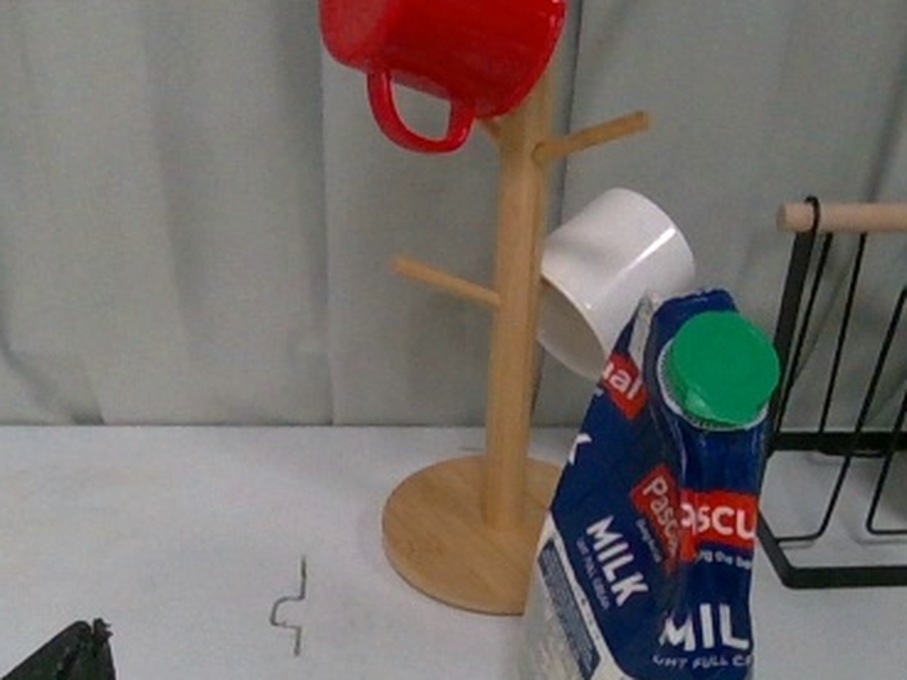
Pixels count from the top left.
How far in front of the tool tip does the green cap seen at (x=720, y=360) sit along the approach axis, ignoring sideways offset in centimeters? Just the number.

16.0

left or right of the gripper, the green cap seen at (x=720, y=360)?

right

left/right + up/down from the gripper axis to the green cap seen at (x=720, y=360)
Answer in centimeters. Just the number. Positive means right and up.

7.6, -4.8

